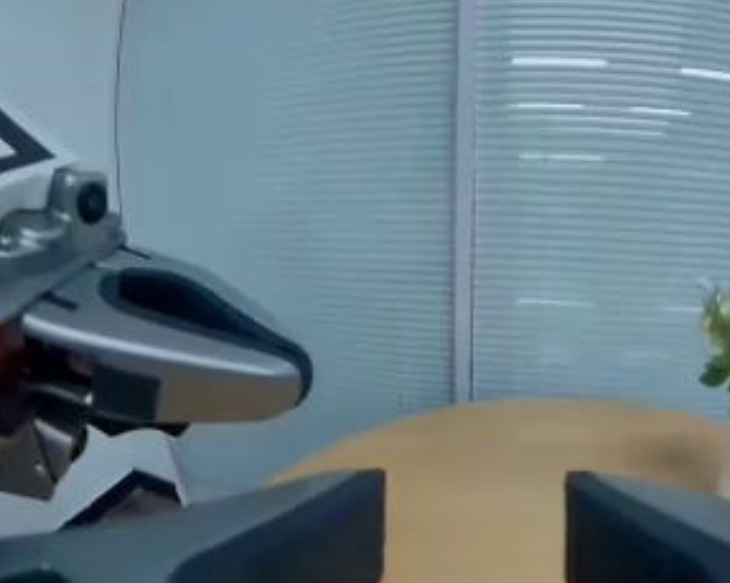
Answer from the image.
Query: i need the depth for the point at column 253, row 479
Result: Close to 48.9in.
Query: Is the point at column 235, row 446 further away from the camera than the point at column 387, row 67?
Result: Yes
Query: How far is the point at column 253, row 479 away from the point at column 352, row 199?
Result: 38.6in or so.
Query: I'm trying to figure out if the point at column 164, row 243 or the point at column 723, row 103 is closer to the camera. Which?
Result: The point at column 723, row 103 is closer.
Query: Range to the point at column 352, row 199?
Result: The point at column 352, row 199 sits about 33.6in away.
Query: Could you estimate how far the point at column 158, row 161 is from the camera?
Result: The point at column 158, row 161 sits about 42.2in away.
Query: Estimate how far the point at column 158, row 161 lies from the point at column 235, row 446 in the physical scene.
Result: That's roughly 35.1in.
